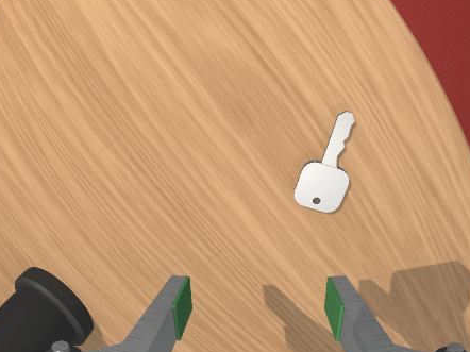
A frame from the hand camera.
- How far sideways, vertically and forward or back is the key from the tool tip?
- 3.2 cm right, 4.3 cm up, 3.8 cm forward
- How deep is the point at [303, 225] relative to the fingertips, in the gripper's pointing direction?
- approximately 5.2 cm
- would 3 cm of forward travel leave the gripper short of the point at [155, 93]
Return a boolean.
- true
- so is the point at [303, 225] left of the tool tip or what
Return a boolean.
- false
